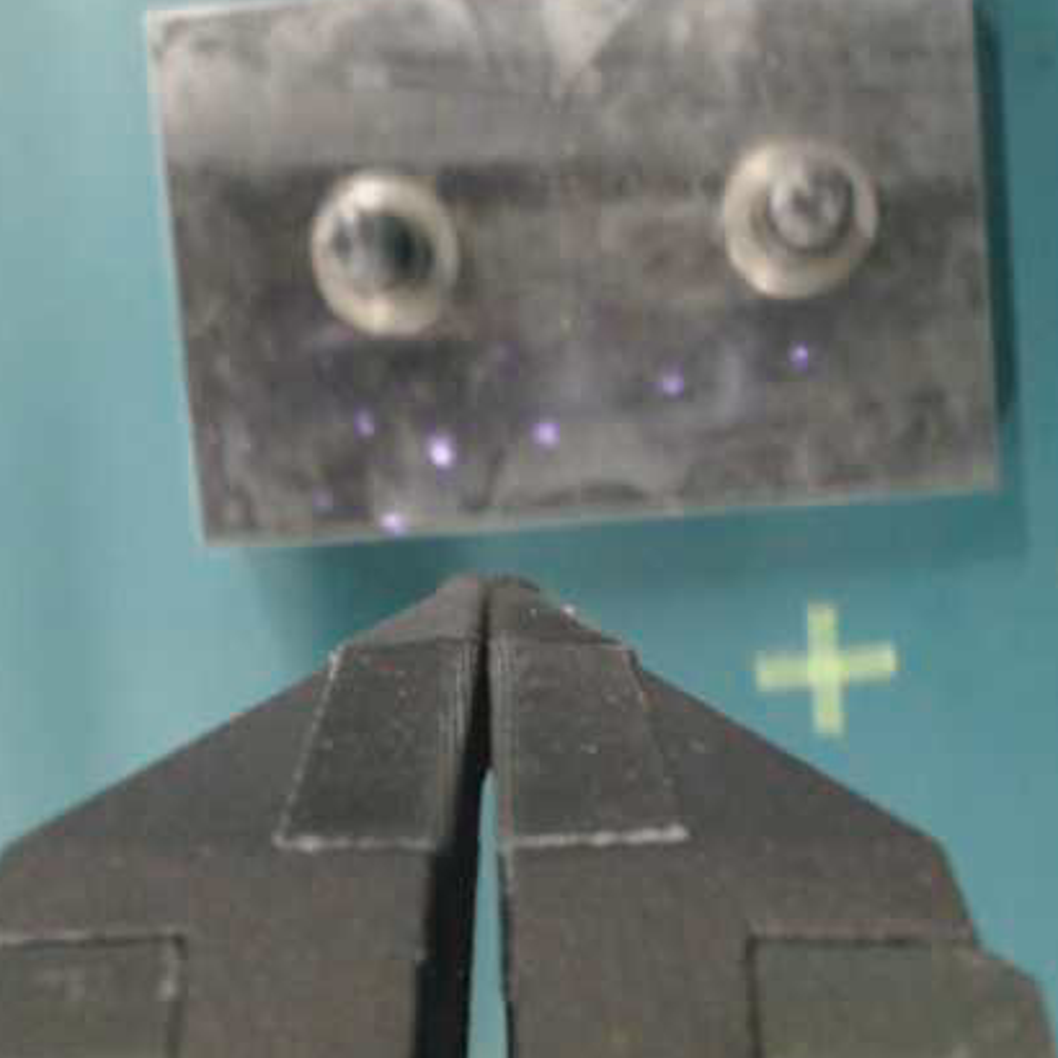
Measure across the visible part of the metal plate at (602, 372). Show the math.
Physical size: about 14.5 cm
Opposite edges: (179, 273), (982, 207)
Size in the image = sqrt((982 - 179)^2 + (273 - 207)^2) = 806 px
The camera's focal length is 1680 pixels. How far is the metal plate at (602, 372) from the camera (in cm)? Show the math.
Distance = focal length * physical size / size in the image = 1680 * 14.5 / 806 = 30.2 cm
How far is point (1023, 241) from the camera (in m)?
0.320
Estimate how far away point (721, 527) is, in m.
0.331
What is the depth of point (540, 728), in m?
0.112
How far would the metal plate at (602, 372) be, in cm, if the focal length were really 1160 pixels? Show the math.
Distance = focal length * physical size / size in the image = 1160 * 14.5 / 806 = 20.9 cm
